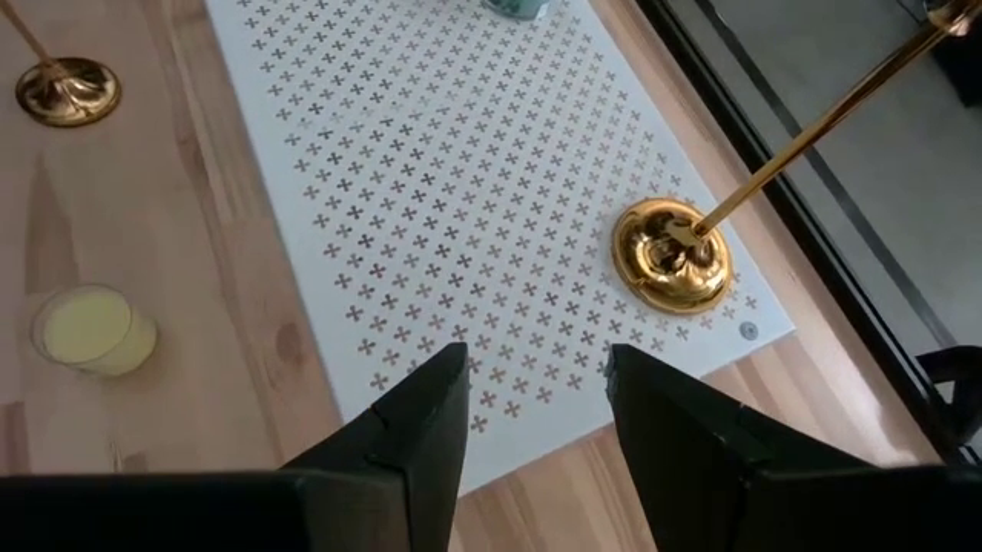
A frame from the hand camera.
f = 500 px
Would an arrow drawn from the gripper pointing away from the yellow candle aim to the right or left? right
In the camera image, does the yellow candle fail to be on the gripper's left? no
